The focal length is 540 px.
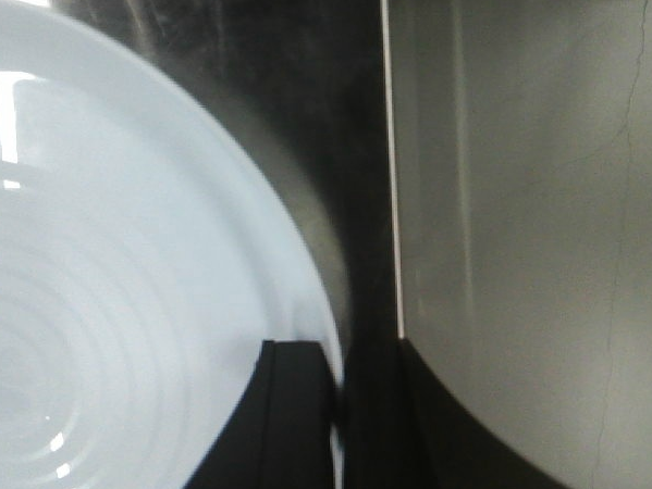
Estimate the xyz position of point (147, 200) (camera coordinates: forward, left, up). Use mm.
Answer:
(127, 42, 10)

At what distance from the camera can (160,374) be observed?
14.2cm

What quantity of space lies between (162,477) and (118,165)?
81 millimetres

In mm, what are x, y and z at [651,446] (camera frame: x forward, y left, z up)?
(881, -528, -328)

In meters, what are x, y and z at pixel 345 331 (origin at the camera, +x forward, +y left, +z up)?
(0.128, -0.005, -0.021)

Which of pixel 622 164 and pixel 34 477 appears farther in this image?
pixel 622 164

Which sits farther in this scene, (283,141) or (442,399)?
(283,141)

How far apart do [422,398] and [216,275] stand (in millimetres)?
67

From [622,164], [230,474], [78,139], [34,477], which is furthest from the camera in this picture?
[622,164]

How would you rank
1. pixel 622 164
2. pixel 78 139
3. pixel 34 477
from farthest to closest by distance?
1. pixel 622 164
2. pixel 34 477
3. pixel 78 139

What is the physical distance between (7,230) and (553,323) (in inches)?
33.93

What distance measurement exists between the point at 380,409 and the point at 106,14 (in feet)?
0.339

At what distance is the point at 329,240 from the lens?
12.9 centimetres

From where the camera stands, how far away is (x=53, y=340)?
5.60 inches

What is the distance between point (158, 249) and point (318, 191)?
0.145 ft

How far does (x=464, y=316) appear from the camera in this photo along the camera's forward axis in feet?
2.916

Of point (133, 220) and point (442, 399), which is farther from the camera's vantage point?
point (133, 220)

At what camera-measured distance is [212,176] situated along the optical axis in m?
0.119

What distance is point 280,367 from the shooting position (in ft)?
0.335

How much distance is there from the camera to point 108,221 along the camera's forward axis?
13.6cm

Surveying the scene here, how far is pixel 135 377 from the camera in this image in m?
0.143

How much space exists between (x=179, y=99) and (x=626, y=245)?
889 mm

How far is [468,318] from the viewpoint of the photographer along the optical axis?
2.917 ft
